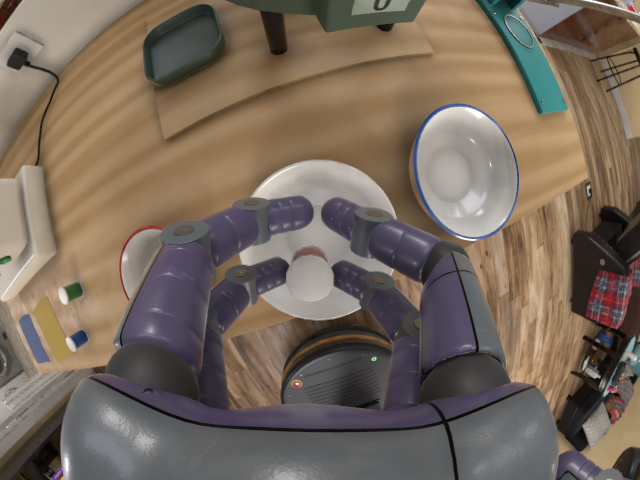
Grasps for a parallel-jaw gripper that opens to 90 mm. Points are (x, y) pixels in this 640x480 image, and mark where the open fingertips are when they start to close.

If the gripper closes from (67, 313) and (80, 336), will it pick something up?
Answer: No

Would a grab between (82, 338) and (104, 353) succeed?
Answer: No

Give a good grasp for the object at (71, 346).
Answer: [[74, 325], [87, 349]]

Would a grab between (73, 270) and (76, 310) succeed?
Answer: Yes

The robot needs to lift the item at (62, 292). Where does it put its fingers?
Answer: [[70, 277], [80, 304]]

